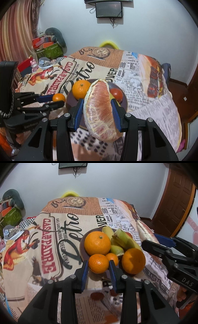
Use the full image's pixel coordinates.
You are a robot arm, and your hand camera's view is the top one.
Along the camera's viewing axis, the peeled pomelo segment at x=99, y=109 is 0.11 meters out.
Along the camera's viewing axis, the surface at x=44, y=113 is 0.10 meters out.
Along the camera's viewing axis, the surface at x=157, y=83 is 0.28 meters out.
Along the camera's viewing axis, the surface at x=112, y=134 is 0.09 meters out.
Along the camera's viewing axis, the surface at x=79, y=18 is 0.95 meters out.
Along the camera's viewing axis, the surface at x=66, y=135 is 0.05 meters out.
